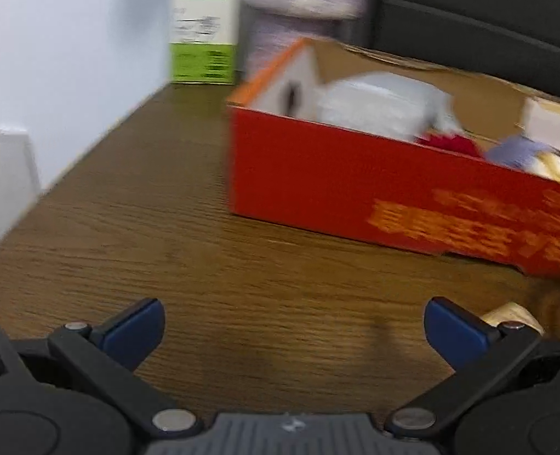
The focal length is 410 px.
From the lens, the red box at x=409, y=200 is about 0.22 m away.
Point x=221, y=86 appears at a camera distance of 0.45 m.
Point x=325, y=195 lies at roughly 0.23 m from the camera.
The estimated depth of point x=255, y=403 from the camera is 0.16 m.
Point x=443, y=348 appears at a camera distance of 0.12 m.
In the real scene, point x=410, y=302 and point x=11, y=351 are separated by 0.19 m, point to point.
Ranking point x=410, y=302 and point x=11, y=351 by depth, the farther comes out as point x=410, y=302.
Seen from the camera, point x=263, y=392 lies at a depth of 0.16 m.
